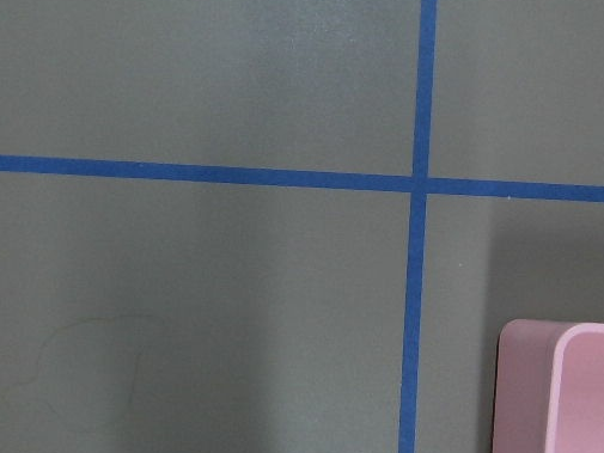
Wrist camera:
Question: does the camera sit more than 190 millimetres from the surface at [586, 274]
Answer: yes

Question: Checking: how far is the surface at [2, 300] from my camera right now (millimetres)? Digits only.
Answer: 348

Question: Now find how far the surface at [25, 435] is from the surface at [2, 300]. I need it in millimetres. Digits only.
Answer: 85

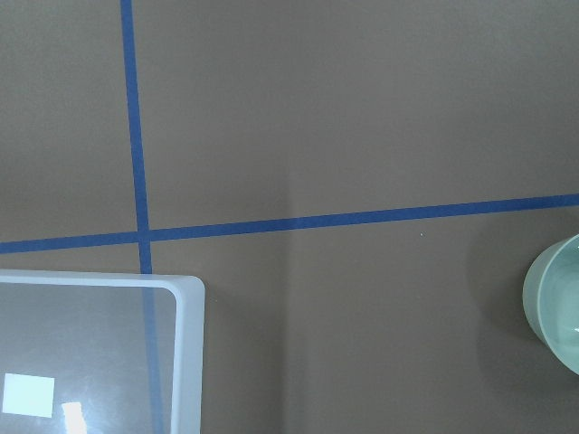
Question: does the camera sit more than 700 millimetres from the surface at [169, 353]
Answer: no

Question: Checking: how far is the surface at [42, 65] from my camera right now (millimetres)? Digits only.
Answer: 370

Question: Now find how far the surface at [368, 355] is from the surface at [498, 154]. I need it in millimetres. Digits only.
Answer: 206

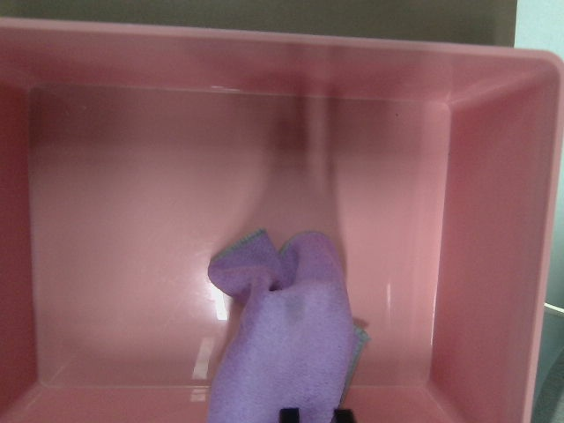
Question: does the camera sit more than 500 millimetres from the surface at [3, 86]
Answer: no

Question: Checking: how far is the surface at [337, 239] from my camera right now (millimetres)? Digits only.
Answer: 303

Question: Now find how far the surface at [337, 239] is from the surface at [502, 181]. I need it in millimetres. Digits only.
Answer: 116

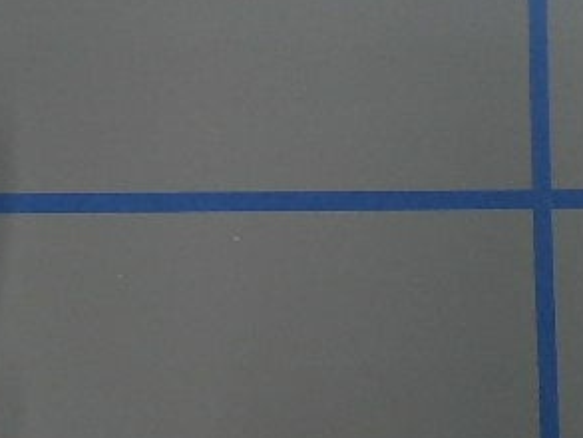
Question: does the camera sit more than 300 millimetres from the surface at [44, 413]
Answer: yes

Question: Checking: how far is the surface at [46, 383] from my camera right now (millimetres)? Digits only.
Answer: 441

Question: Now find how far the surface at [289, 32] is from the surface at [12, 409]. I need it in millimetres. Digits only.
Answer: 233

